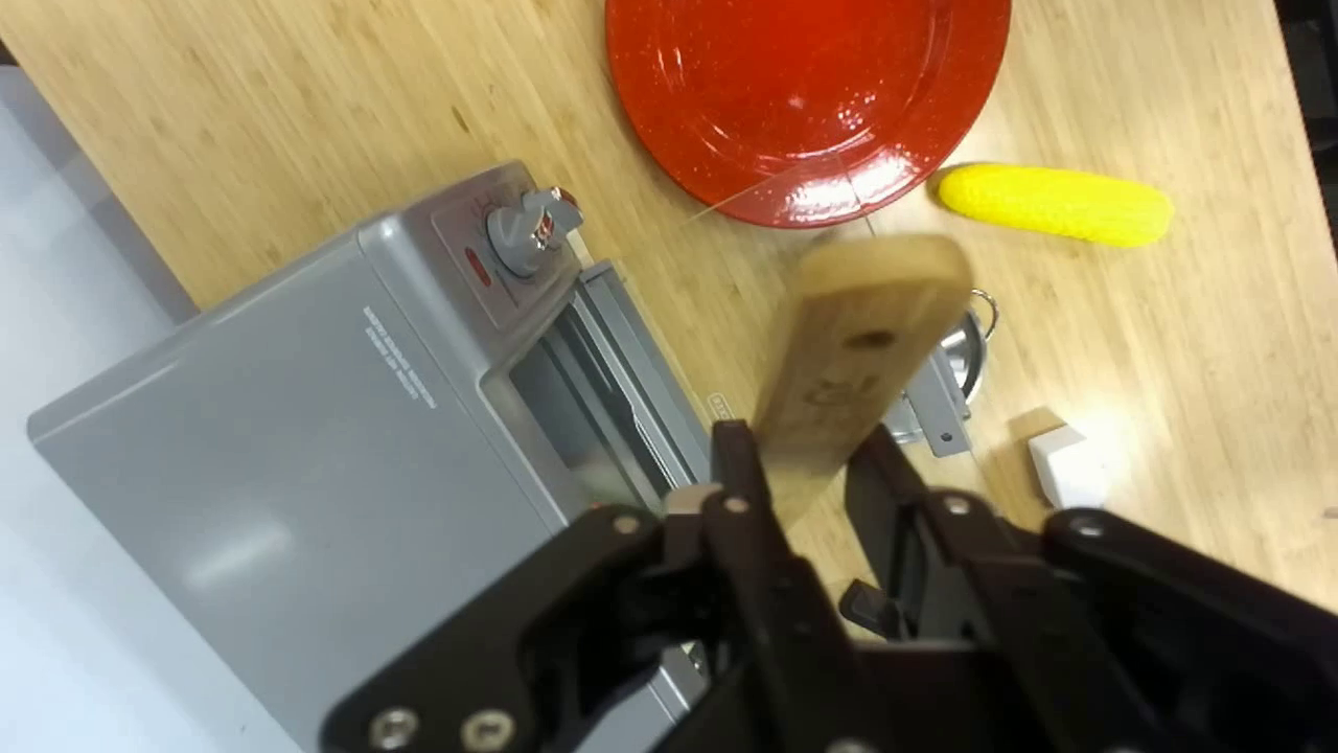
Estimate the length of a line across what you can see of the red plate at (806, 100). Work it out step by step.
Actual size ≈ 23.3 cm
Edges: (627, 113), (977, 113)
Size in pixels = 977 − 627 = 350 px
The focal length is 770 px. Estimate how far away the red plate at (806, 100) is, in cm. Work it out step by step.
Distance from the camera = focal length × actual size ÷ size in pixels = 770 × 23.3 ÷ 350 = 51.3 cm
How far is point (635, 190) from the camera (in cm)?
54.8
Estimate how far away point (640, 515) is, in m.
0.121
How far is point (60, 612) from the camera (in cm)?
45.1
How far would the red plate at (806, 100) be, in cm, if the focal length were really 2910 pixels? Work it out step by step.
Distance from the camera = focal length × actual size ÷ size in pixels = 2910 × 23.3 ÷ 350 = 193.7 cm
